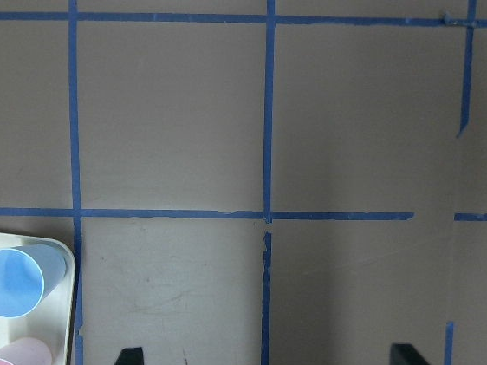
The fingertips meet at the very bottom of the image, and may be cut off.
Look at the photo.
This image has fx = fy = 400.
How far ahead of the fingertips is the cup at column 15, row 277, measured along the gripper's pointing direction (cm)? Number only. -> 31.4
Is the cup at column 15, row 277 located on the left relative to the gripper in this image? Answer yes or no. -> Yes
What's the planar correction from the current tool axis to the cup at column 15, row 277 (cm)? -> 27.7 to the left, then 6.0 down
